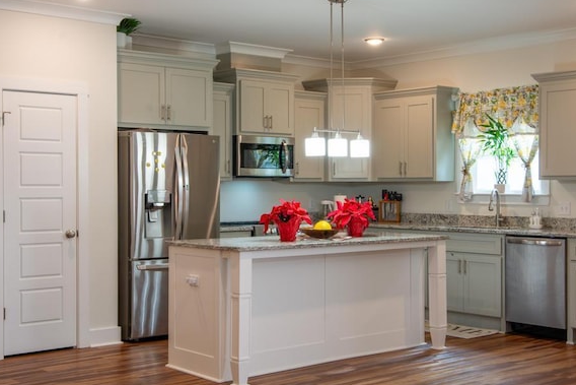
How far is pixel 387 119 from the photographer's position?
26.7ft

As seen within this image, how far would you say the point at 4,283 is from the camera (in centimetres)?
592

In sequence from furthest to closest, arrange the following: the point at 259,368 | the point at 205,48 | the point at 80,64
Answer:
the point at 205,48, the point at 80,64, the point at 259,368

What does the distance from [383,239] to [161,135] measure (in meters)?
2.04

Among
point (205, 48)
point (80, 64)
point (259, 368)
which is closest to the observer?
point (259, 368)

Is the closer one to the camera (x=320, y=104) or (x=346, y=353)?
(x=346, y=353)

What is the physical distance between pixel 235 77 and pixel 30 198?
7.69ft

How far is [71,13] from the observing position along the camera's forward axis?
619 centimetres

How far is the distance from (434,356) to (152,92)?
3.10 metres

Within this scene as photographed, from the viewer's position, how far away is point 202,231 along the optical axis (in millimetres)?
6794

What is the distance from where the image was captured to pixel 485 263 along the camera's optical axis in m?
6.99

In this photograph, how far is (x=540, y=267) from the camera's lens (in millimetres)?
6596

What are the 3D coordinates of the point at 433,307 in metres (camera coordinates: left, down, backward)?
(-1.12, 0.88, -6.24)

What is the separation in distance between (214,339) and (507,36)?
13.3 feet

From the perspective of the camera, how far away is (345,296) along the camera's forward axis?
19.1 ft

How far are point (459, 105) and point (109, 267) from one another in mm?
3645

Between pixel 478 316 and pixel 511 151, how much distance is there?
154 centimetres

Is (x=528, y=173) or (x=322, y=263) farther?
(x=528, y=173)

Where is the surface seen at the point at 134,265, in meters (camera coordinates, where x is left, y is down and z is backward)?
(1.22, 0.58, -6.48)

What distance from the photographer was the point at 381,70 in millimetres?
8633

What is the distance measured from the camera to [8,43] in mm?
5923

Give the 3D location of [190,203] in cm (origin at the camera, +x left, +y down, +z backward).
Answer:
(81, 9, -672)
